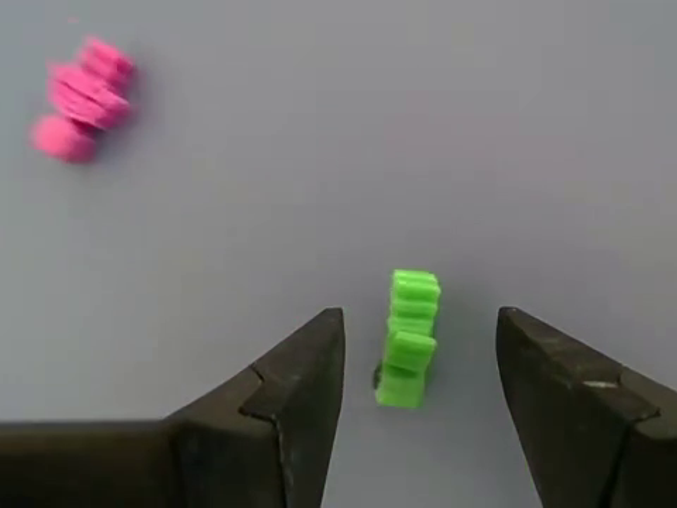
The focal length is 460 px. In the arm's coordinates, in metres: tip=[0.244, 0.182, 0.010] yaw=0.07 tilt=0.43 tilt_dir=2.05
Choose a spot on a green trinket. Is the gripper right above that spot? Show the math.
Green trinket: pixel (409, 339)
Where the gripper would land: (427, 333)
Error right in the picture ≈ -0.004 m
Error up in the picture ≈ -0.002 m
Picture right, in the arm's axes = (cos(yaw), sin(yaw)) = (cos(0.07), sin(0.07)) = (0.998, 0.070)
Picture up, in the arm's axes = (-sin(yaw), cos(yaw)) = (-0.070, 0.998)
Move = error right × picture right + error up × picture up = -0.004 × (0.998, 0.070) + (-0.002) × (-0.070, 0.998) = (-0.004, -0.002) m
Target = tip + move = (0.244, 0.182) + (-0.004, -0.002) = (0.240, 0.180) m
Distance to move = √((-0.004)² + (-0.002)²) = 0.004 m
Lined up (within 0.02 m)? 0.004 < 0.02, so yes
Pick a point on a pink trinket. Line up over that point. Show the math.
Pink trinket: pixel (81, 98)
Where the gripper would land: (427, 333)
Error right in the picture ≈ -0.093 m
Error up in the picture ≈ 0.061 m
Picture right, in the arm's axes = (cos(yaw), sin(yaw)) = (cos(0.07), sin(0.07)) = (0.998, 0.070)
Picture up, in the arm's axes = (-sin(yaw), cos(yaw)) = (-0.070, 0.998)
Move = error right × picture right + error up × picture up = -0.093 × (0.998, 0.070) + 0.061 × (-0.070, 0.998) = (-0.097, 0.054) m
Target = tip + move = (0.244, 0.182) + (-0.097, 0.054) = (0.147, 0.236) m
Distance to move = √((-0.097)² + 0.054²) = 0.111 m
Lined up to begin with (within 0.02 m)? 0.111 ≥ 0.02, so no
